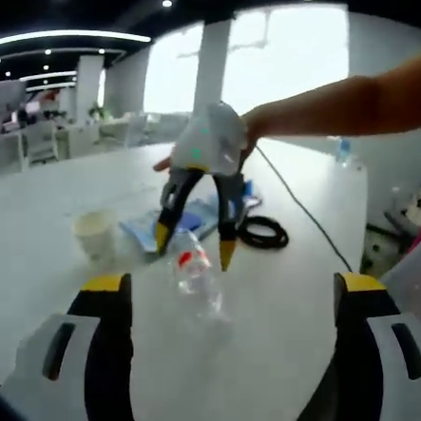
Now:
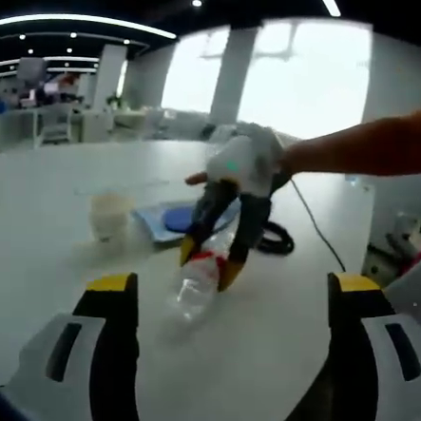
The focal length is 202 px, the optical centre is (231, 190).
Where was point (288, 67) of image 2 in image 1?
[265, 55]
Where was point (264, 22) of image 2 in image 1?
[237, 13]
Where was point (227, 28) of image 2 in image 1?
[201, 24]
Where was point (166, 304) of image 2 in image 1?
[162, 315]
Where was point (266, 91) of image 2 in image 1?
[246, 83]
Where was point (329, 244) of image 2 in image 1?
[324, 231]
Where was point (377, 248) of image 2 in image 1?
[376, 227]
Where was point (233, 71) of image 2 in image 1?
[211, 67]
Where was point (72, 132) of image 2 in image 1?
[59, 149]
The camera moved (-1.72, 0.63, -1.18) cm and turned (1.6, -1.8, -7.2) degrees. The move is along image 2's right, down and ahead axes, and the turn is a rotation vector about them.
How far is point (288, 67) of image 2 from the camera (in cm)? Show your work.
Match in image 1: (265, 55)
Lens distortion: too large to triangulate
Depth by eye ≈ 230.9 cm
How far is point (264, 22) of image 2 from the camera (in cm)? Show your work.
Match in image 1: (237, 13)
Lens distortion: too large to triangulate
Depth by eye ≈ 233.2 cm
